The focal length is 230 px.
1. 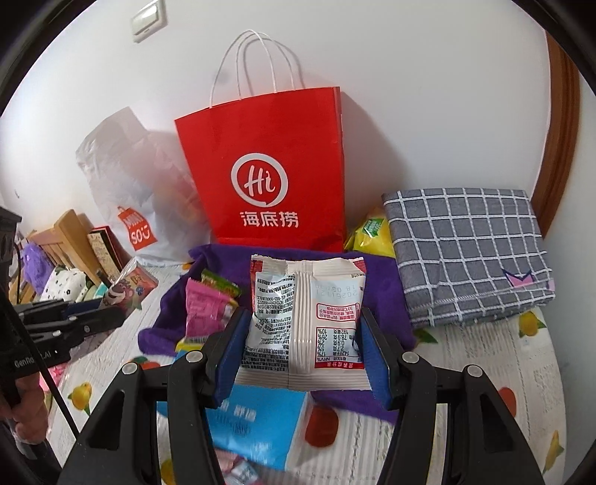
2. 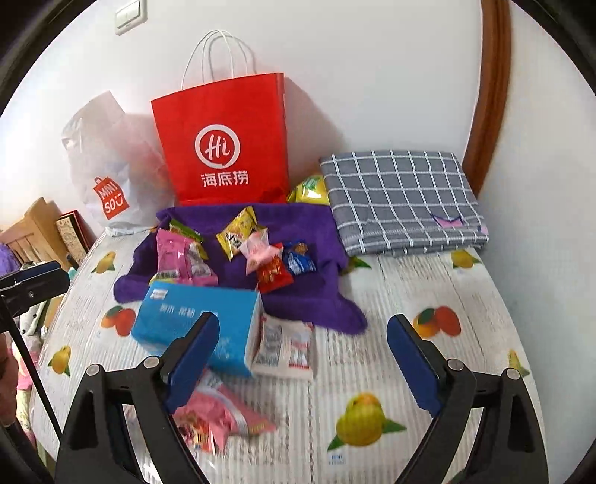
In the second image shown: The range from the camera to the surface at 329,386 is 0.226m.
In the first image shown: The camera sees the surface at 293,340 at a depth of 0.099m.
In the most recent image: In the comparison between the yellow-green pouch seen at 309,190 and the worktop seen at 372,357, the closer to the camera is the worktop.
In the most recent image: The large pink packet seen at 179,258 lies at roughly 0.293m from the camera.
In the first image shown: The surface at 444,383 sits 0.061m from the camera.
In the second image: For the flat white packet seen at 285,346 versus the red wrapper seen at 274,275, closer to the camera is the flat white packet.
